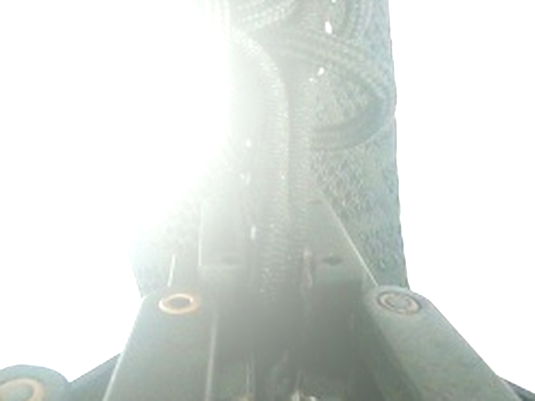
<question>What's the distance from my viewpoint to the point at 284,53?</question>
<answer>9.2 cm</answer>
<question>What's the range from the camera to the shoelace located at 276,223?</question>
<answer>8.4 cm</answer>
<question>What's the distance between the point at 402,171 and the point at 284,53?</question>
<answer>9.8 cm</answer>
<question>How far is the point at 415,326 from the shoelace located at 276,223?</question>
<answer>2.9 cm</answer>
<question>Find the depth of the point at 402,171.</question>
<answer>17.7 cm</answer>
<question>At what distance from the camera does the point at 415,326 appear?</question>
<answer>6.7 cm</answer>
